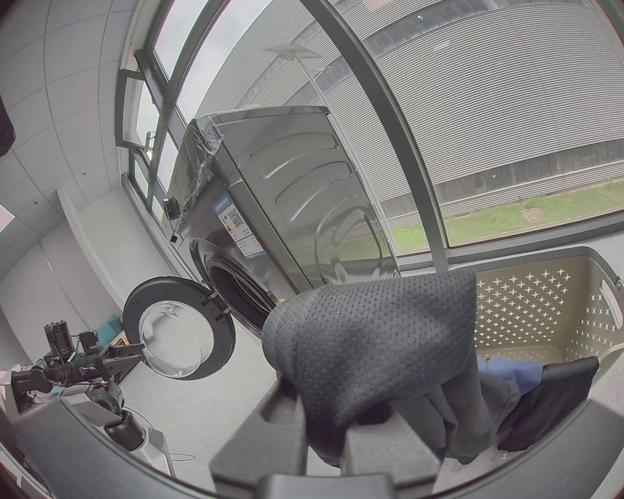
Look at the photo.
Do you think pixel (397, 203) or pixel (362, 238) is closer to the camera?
Pixel (362, 238)
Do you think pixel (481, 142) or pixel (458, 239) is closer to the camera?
Pixel (481, 142)
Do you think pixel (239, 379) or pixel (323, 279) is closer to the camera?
Pixel (323, 279)
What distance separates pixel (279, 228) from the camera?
0.307 meters
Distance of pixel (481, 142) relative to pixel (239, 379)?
1.637 meters
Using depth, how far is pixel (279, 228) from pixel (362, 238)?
0.255 meters
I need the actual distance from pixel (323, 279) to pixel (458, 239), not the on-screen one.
0.873 meters
